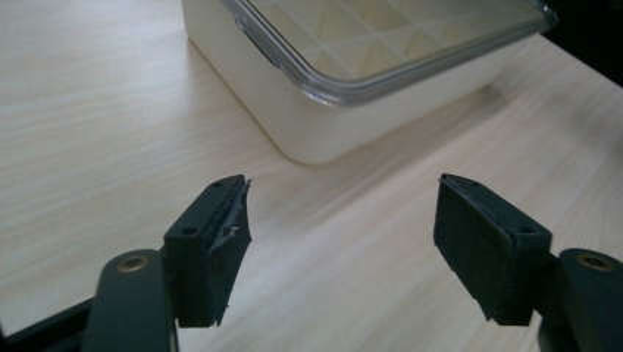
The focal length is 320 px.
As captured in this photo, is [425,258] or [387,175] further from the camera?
[387,175]

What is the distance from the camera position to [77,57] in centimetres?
23.2

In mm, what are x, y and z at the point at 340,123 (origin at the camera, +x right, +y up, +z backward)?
(17, 31, -189)

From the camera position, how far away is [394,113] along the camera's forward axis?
23.2 centimetres

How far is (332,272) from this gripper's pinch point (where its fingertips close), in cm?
8.7

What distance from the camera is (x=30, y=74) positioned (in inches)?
8.42

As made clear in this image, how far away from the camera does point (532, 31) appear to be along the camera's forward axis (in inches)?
10.19

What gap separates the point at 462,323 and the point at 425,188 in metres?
0.095

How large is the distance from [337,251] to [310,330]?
48 millimetres

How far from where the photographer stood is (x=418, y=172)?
24.9 centimetres

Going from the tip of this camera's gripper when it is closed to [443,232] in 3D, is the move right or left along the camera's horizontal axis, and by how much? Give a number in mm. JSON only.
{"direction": "right", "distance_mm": 30}

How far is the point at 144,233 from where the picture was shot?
0.172m

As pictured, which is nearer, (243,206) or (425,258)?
(243,206)

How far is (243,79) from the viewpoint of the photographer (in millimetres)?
222

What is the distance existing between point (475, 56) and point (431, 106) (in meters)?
0.070

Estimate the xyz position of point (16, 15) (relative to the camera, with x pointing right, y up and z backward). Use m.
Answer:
(-0.224, 0.123, -0.242)

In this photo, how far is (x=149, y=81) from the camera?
0.772 feet

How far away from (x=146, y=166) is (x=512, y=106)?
0.359m

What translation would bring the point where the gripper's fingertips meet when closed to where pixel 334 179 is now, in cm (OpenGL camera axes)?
(0.6, 0.5, -11.2)

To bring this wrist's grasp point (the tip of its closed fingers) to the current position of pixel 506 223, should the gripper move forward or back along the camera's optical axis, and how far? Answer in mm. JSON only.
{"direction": "back", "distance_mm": 42}

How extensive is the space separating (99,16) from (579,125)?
0.493 meters

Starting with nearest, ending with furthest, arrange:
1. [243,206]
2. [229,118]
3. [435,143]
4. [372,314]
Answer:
[243,206] → [372,314] → [229,118] → [435,143]

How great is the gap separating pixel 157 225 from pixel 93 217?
3.3cm

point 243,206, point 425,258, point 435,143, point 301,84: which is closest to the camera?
point 243,206

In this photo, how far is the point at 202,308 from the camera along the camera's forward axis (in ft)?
0.232

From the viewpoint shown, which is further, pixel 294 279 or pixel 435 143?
pixel 435 143

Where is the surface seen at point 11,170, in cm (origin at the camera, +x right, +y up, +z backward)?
(-16.5, 0.3, -17.4)
